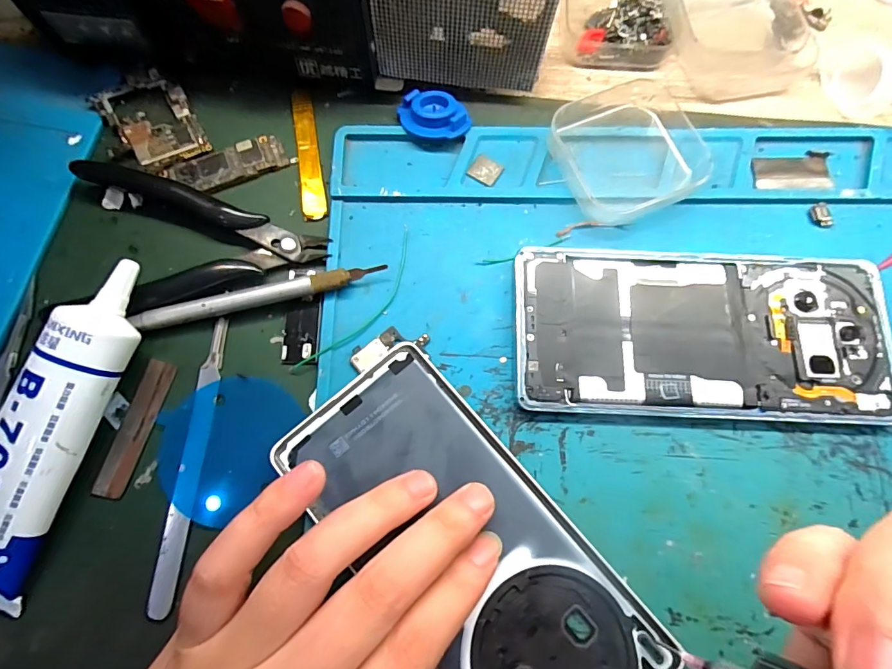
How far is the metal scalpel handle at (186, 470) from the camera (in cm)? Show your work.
Opposite edges: (224, 317), (156, 621)
Actual size: about 12.8 cm
Size in pixels = sqrt((224 - 156)^2 + (621 - 317)^2) = 312 px
Focal length: about 440 px
Distance from the camera = focal length * actual size / size in pixels = 440 * 12.8 / 312 = 18.1 cm
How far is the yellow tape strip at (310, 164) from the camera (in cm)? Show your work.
Opposite edges: (303, 92), (315, 221)
Actual size: about 6.5 cm
Size in pixels = sqrt((315 - 303)^2 + (221 - 92)^2) = 130 px
Distance from the camera = focal length * actual size / size in pixels = 440 * 6.5 / 130 = 22.0 cm
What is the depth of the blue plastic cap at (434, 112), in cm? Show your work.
Opposite edges: (397, 115), (469, 115)
Actual size: about 3.6 cm
Size in pixels = 469 - 397 = 72 px
Distance from the camera = focal length * actual size / size in pixels = 440 * 3.6 / 72 = 22.0 cm
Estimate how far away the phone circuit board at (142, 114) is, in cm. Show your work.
Opposite edges: (128, 74), (165, 167)
Actual size: about 5.0 cm
Size in pixels = sqrt((165 - 128)^2 + (167 - 74)^2) = 100 px
Distance from the camera = focal length * actual size / size in pixels = 440 * 5.0 / 100 = 22.0 cm
